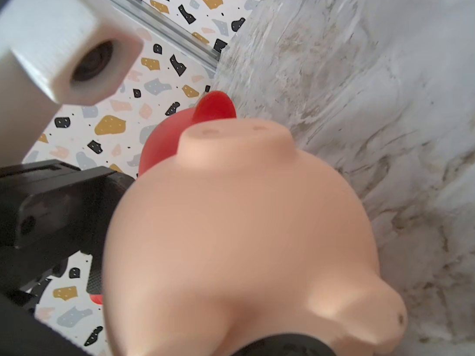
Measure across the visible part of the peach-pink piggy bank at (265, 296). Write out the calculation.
Physical span ≈ 8.7 cm
Opposite edges: (103, 296), (399, 296)
Span in pixels = 399 − 103 = 296 px
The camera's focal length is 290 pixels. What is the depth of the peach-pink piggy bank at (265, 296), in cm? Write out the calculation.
Distance = focal length × physical span / span in pixels = 290 × 8.7 / 296 = 8.5 cm
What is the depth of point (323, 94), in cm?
23.3
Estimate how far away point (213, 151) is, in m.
0.090
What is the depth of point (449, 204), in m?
0.120
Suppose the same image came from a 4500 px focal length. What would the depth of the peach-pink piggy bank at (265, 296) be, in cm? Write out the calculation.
Distance = focal length × physical span / span in pixels = 4500 × 8.7 / 296 = 132.3 cm
